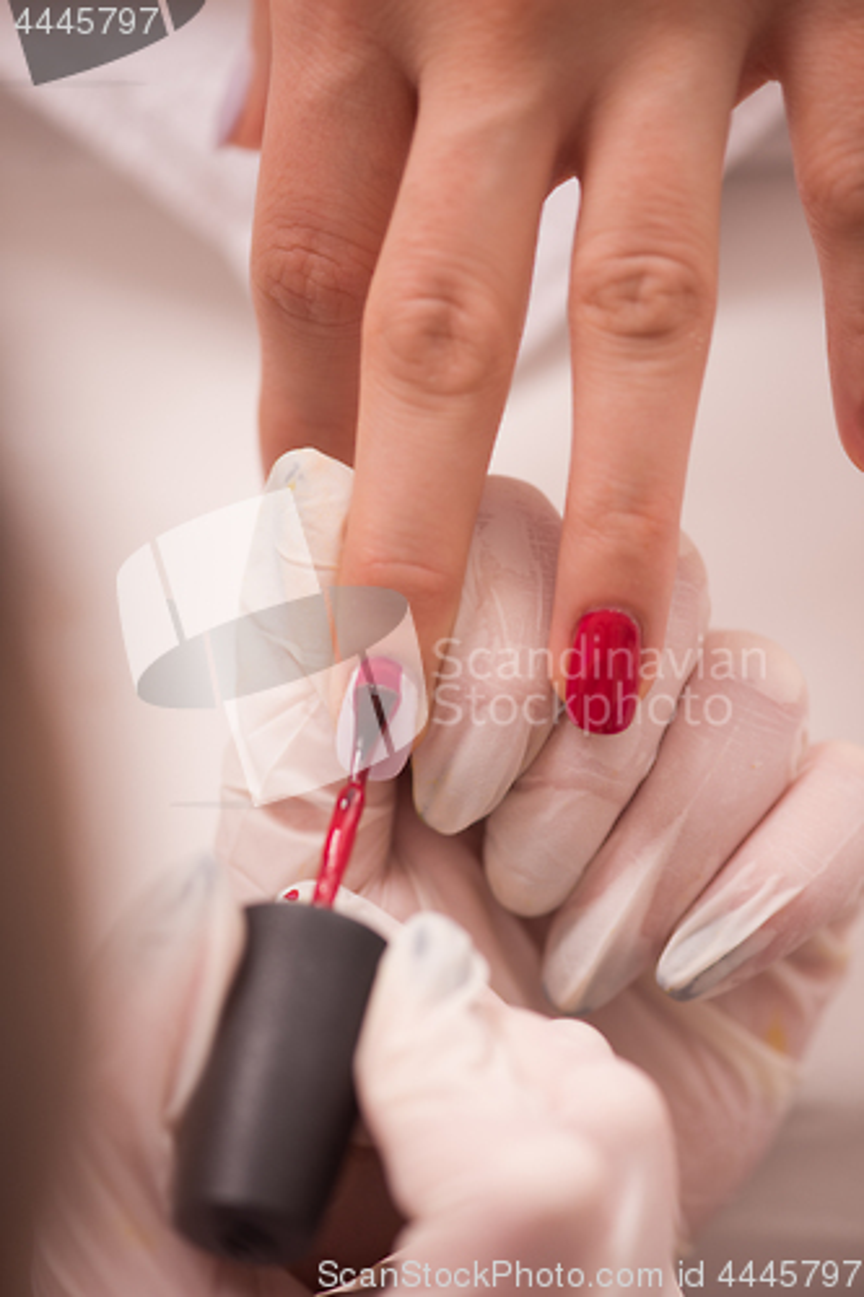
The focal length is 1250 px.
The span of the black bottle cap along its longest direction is 33 millimetres.
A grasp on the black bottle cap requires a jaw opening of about 14 millimetres.
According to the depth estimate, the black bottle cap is 113 millimetres from the camera.
